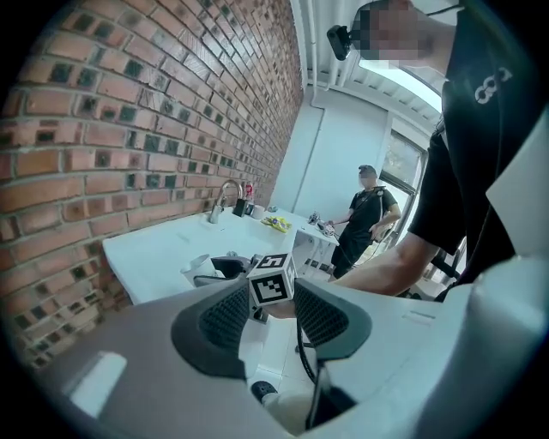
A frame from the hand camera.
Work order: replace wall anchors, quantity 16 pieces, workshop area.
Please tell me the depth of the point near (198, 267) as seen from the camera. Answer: Roughly 8.7 inches from the viewpoint.
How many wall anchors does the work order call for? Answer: 16 pieces
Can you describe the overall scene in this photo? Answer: A wide-angle view shows a bright room with a brick wall on the left and a white counter with a faucet along it. Two people in dark short-sleeved tops are in the room, one close to the camera on the right and one farther back by the counter. Dark gripper jaws are in the foreground, with a patterned cube at their center.
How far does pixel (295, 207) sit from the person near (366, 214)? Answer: I'd say 39.5 inches.
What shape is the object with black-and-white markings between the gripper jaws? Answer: A cube
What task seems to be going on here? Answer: A gripper seems to be handling or lining up with a small cube marked with black-and-white patterns.
